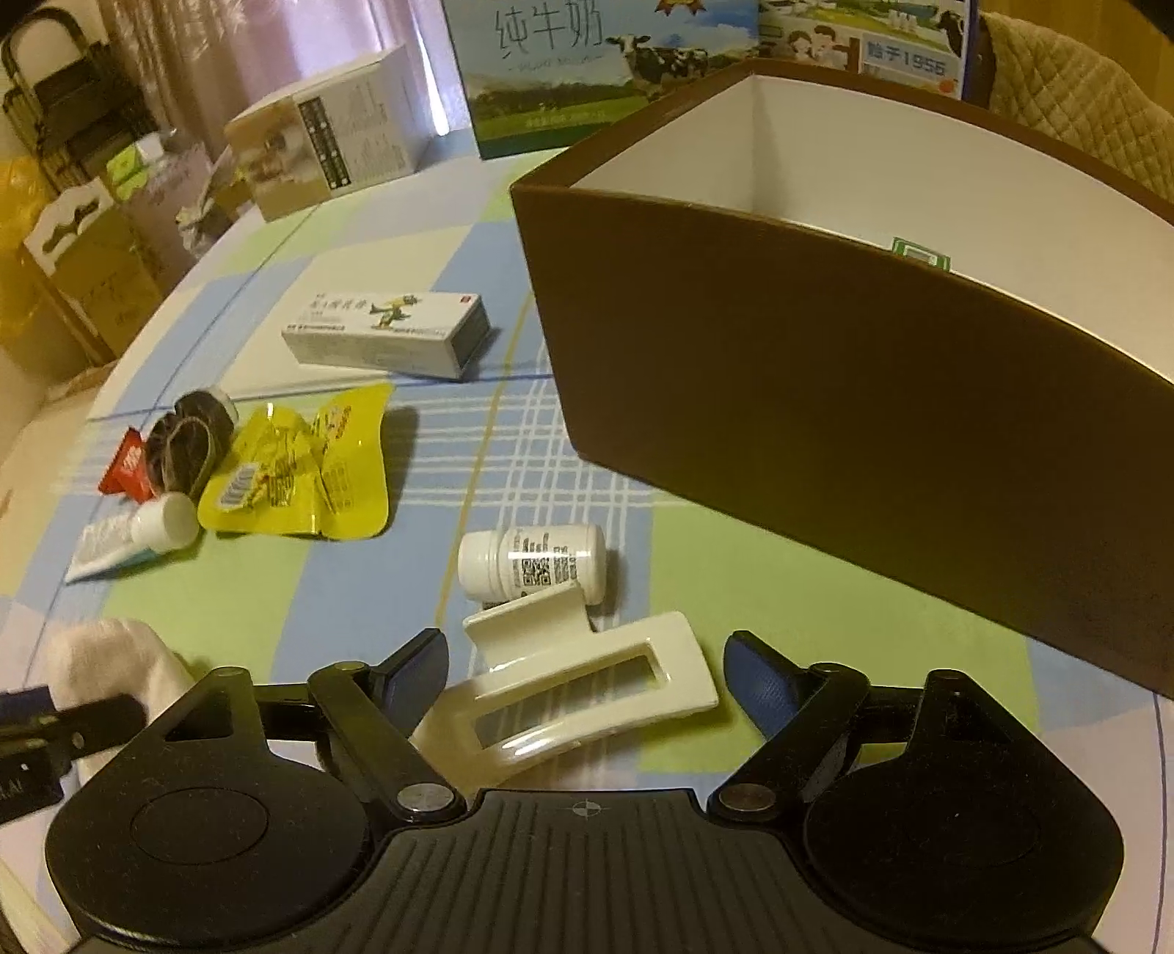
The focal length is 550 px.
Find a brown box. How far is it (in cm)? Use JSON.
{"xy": [843, 410], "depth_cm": 13.4}
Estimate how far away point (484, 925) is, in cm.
3.8
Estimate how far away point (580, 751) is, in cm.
16.2
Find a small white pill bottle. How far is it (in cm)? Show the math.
Pixel: (531, 561)
Opposite edges: (457, 567), (606, 565)
Span in pixels = sqrt((606 - 457)^2 + (567 - 565)^2) = 149 px
Real span ≈ 4.9 cm
Depth = focal length * real span / span in pixels = 550 * 4.9 / 149 = 18.1 cm
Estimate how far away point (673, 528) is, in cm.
20.5
